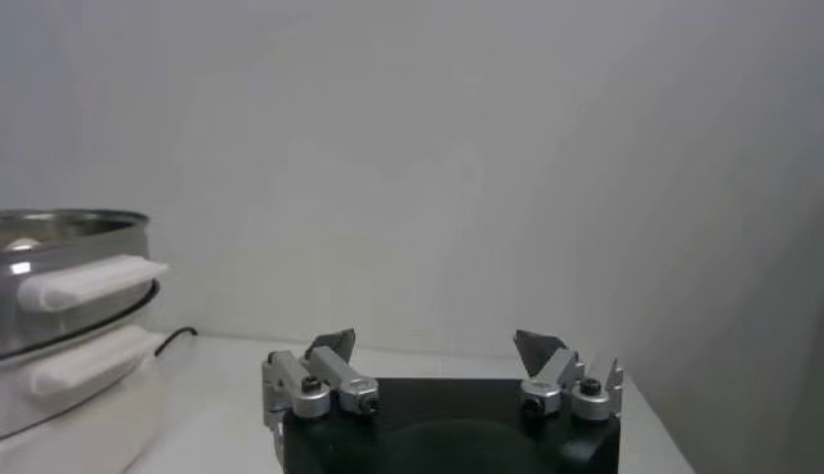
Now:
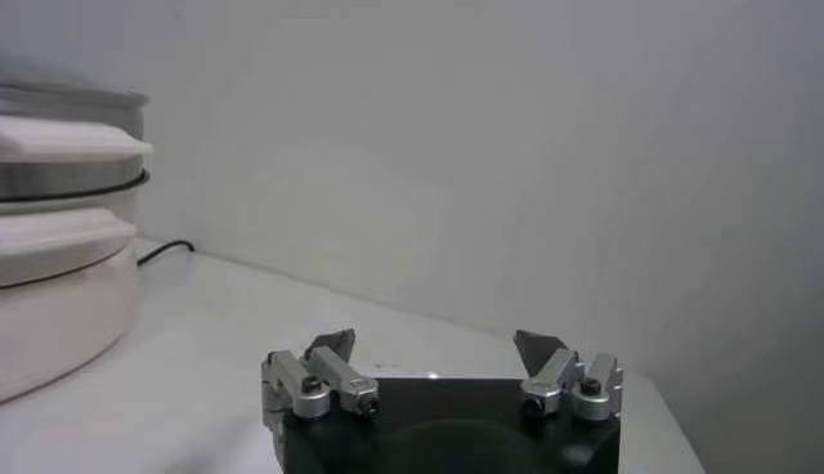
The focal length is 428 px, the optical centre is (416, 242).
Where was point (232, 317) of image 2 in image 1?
[249, 392]
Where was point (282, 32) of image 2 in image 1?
[250, 127]
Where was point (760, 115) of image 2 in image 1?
[666, 137]
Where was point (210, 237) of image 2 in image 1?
[211, 318]
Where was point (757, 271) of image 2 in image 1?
[694, 264]
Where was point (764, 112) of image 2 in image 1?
[668, 135]
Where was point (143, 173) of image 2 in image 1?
[154, 282]
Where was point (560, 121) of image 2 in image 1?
[506, 167]
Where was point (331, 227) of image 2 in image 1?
[322, 290]
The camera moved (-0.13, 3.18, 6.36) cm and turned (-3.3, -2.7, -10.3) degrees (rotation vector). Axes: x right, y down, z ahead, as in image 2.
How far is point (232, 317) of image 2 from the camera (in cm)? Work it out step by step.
Same point in image 1: (249, 392)
Lens distortion: small
With the camera's turn undone = (249, 392) rotated by (3.3, 2.7, 10.3) degrees = (253, 333)
Disparity in x = 253 - 232 = 21 px
Pixels from centre = 253 - 416 = -163 px
Depth = (focal length · move right - pixels from centre · move ahead) / disparity = (428 · (-0.13) - (-163) · 6.36) / 21 = (-55.64 - (-1036.68)) / 21 = 981.04 / 21 = 46.7 cm
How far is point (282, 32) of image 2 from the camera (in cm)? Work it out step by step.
Same point in image 1: (250, 127)
Lens distortion: small
With the camera's turn undone = (250, 127) rotated by (3.3, 2.7, 10.3) degrees = (295, 76)
Disparity in y = 76 - 32 = 44 px
Pixels from centre = 76 - 242 = -166 px
Depth = (focal length · move down - pixels from centre · move ahead) / disparity = (428 · 3.18 - (-166) · 6.36) / 44 = (1361.04 - (-1055.76)) / 44 = 2416.8 / 44 = 54.9 cm
